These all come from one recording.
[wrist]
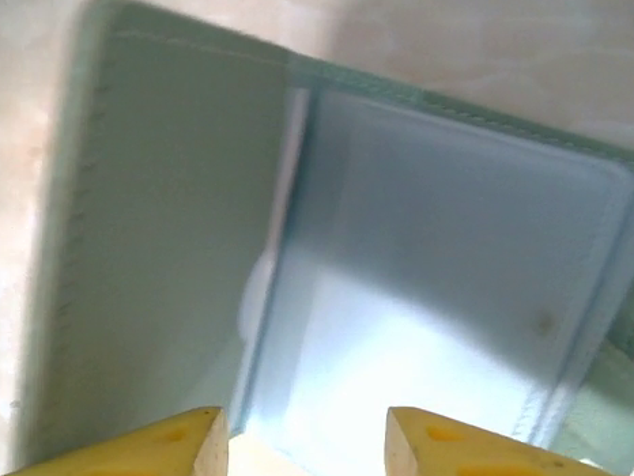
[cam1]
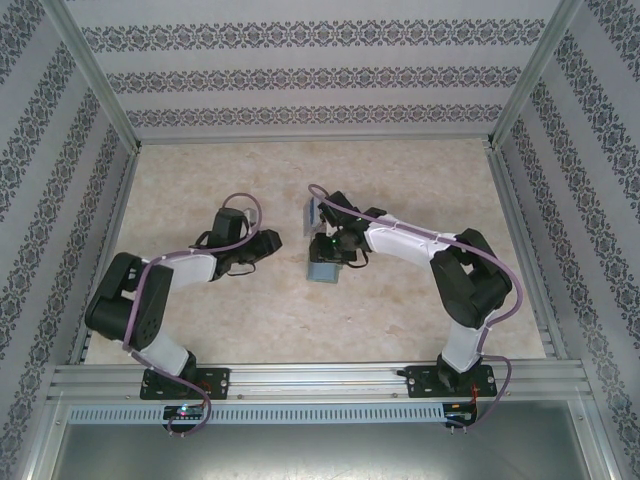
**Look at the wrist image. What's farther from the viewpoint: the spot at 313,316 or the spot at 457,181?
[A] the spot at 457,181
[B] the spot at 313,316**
B

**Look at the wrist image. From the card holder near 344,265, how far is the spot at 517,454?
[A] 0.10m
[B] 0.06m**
B

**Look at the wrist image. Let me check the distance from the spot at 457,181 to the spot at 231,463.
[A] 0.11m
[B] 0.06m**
A

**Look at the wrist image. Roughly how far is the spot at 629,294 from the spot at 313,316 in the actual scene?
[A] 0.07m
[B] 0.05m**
A

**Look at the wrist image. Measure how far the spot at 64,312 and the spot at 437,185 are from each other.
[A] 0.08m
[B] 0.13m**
A

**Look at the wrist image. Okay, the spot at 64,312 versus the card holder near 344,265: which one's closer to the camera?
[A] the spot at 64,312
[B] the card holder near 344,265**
A

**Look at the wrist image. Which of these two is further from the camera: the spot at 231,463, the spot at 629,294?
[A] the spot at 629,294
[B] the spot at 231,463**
B

